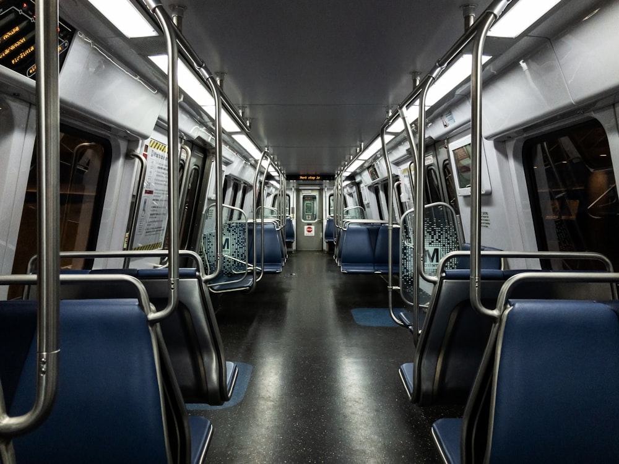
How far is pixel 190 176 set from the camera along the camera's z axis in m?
4.94

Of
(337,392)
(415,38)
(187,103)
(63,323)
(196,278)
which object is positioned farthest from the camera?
(187,103)

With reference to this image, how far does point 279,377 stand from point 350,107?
2652 millimetres

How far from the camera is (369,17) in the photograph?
1896 millimetres

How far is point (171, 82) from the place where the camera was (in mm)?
1312

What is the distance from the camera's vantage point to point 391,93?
315 centimetres

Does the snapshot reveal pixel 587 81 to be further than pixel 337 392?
No

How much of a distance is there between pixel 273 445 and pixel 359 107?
3.02 meters

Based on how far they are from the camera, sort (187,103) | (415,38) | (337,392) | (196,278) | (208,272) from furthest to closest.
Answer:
1. (208,272)
2. (187,103)
3. (337,392)
4. (415,38)
5. (196,278)

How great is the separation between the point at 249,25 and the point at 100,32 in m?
0.86

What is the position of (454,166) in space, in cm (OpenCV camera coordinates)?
(178, -81, 429)

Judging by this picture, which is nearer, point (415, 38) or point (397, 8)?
point (397, 8)

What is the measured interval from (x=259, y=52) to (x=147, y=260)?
2.51 meters

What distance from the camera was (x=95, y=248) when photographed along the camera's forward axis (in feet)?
9.71

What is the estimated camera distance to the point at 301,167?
8648 millimetres

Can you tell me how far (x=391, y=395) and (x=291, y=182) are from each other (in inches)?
404

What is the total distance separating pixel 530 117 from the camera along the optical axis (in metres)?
2.46

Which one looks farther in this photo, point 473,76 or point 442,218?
point 442,218

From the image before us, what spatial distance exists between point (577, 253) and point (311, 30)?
6.25 feet

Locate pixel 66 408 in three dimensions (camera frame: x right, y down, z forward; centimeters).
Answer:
(-74, 54, 106)

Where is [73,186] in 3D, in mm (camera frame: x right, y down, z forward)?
(-1816, -351, 2682)

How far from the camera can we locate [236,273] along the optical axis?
200 inches

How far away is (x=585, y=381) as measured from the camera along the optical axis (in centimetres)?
106
